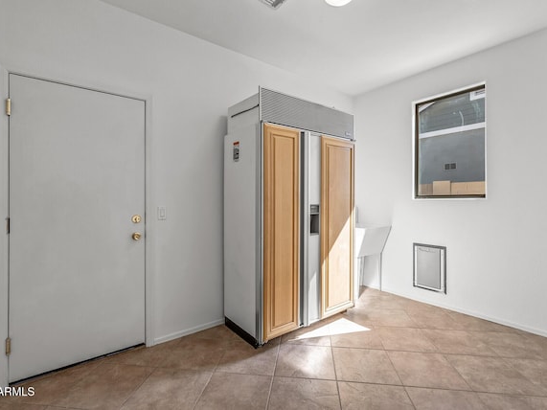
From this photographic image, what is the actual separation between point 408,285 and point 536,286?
1233mm

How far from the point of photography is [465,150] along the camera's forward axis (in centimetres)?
321

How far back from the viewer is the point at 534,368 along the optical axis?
2.18m

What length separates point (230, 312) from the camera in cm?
280

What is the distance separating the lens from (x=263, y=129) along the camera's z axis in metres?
2.39

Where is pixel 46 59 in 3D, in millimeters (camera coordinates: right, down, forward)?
(-1563, -999, 2034)

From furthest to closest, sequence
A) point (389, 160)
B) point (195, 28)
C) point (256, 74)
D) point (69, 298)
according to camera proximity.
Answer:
point (389, 160), point (256, 74), point (195, 28), point (69, 298)

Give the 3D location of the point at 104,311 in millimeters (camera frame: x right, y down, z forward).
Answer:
(-1302, 824, 2283)

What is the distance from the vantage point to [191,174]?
8.90ft

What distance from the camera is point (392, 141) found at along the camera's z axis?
3819 mm

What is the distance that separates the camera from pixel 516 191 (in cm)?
282

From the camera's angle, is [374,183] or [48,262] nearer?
[48,262]

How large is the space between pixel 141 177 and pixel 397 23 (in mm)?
2523

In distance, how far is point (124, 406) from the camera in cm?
179

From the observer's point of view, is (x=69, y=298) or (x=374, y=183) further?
(x=374, y=183)

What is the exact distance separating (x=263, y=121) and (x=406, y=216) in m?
2.31

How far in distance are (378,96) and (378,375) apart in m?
3.34

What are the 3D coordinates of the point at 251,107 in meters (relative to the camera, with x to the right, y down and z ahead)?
(-0.19, -0.82, 2.50)

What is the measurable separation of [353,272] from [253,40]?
2.54 m

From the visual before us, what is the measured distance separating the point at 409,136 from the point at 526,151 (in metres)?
1.17

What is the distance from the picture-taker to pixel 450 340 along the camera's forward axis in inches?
103

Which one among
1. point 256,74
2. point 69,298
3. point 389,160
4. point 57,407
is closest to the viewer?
point 57,407

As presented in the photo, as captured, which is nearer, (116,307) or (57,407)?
(57,407)
